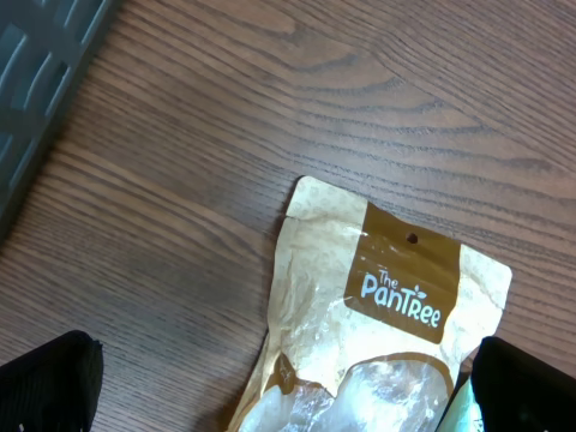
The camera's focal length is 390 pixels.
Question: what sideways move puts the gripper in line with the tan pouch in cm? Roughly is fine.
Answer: 6 cm to the right

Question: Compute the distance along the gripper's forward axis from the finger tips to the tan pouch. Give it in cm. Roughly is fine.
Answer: 10 cm

